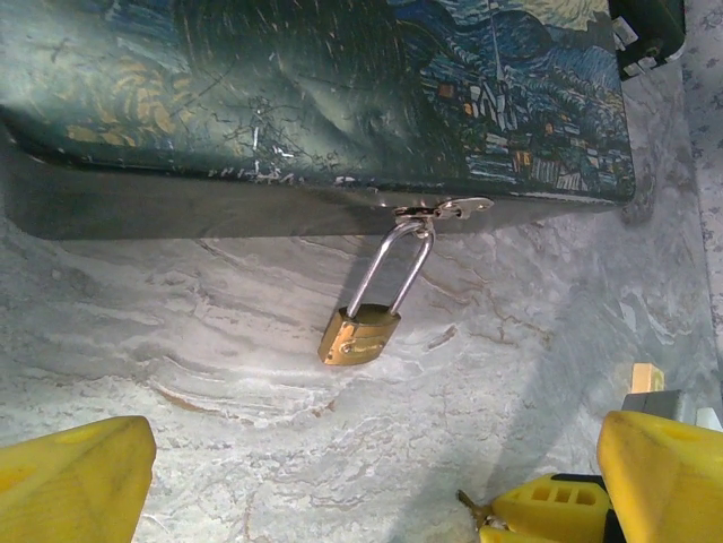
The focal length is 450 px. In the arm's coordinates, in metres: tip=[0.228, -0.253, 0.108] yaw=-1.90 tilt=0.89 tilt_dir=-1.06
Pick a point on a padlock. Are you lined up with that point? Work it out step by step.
Padlock: pixel (359, 330)
Spot straight below the gripper: (214, 400)
Offset right in the image ≈ 0.049 m
Offset up in the image ≈ 0.026 m
Image right, in the arm's axes = (cos(yaw), sin(yaw)) = (cos(-1.90), sin(-1.90)) = (-0.323, -0.946)
Image up, in the arm's axes = (-sin(yaw), cos(yaw)) = (0.946, -0.323)
Move = offset right × image right + offset up × image up = 0.049 × (-0.323, -0.946) + 0.026 × (0.946, -0.323) = (0.009, -0.055) m
New position = tip + move = (0.228, -0.253) + (0.009, -0.055) = (0.237, -0.308) m
Length of the move = √(0.009² + (-0.055)²) = 0.056 m
Lined up (within 0.02 m)? 0.056 ≥ 0.02, so no
